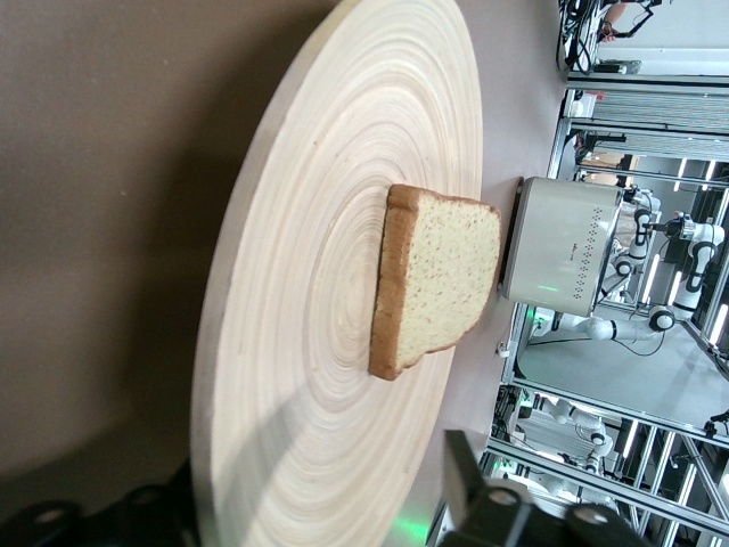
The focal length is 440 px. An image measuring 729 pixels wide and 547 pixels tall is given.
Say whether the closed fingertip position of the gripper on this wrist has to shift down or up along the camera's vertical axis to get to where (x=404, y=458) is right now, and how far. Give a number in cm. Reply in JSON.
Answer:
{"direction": "down", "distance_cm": 7.3}

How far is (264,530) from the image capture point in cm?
17.0

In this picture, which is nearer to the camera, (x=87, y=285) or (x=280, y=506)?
(x=87, y=285)

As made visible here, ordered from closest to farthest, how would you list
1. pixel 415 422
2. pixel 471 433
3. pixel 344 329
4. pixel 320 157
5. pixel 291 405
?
pixel 320 157, pixel 291 405, pixel 344 329, pixel 415 422, pixel 471 433

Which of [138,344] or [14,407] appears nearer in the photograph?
[14,407]

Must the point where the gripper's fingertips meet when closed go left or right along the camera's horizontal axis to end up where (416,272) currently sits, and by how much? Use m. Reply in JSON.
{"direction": "right", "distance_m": 0.038}

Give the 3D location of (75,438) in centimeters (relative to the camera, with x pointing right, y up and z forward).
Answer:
(-8.4, -4.6, 12.6)

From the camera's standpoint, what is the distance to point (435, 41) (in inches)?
8.93

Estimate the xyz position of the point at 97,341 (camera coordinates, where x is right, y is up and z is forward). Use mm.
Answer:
(-78, -18, 126)

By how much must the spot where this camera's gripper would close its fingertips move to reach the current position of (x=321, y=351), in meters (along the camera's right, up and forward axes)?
(-0.013, 0.026, 0.056)

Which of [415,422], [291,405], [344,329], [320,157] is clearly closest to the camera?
[320,157]

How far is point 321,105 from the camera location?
14.9 centimetres

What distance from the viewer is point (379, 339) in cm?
26.8

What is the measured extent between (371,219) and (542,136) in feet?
3.252

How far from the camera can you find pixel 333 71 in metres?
0.149

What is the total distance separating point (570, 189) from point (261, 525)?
0.793 m

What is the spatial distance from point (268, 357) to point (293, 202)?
0.199ft

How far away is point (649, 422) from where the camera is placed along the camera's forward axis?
1.917 metres

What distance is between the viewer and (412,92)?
234mm

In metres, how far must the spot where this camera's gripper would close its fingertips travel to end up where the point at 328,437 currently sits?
0.083

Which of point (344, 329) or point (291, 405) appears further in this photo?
point (344, 329)

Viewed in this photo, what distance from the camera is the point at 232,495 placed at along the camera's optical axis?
13.6 cm

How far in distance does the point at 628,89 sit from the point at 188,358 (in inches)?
55.18

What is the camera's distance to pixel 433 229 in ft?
0.854

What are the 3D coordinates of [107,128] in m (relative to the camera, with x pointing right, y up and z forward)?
(-0.069, 0.040, 0.116)

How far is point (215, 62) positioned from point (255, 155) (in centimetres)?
5.0

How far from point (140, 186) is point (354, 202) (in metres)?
0.107
